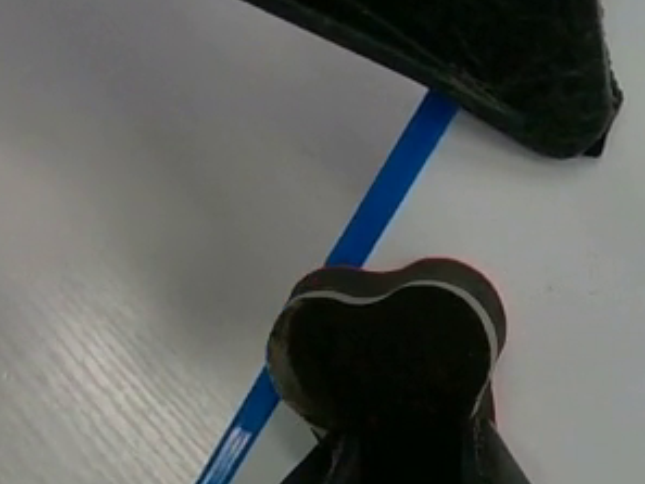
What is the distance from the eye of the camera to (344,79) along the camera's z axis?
0.269 meters

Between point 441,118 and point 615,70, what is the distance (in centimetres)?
2.9

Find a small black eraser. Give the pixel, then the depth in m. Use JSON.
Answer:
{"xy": [394, 350], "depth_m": 0.140}

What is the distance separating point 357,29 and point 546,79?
2.9 cm

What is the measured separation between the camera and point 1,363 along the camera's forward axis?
22.6cm

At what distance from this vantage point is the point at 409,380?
0.139 metres

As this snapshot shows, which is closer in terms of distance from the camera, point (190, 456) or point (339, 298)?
point (339, 298)

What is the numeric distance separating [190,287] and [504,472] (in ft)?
0.460

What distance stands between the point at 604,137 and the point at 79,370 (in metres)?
0.150

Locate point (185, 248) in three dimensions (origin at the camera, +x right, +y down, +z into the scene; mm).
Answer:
(-37, 2, 243)

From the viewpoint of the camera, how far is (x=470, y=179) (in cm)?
14.4

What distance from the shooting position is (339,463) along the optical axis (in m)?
0.120

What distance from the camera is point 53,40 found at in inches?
10.26

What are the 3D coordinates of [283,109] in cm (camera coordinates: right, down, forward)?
(-1.1, -3.9, 26.3)

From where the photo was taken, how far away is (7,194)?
0.242 metres

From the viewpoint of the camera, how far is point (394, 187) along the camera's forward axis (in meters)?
0.150

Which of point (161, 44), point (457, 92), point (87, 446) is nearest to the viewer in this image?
point (457, 92)

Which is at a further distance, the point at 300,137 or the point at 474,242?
the point at 300,137
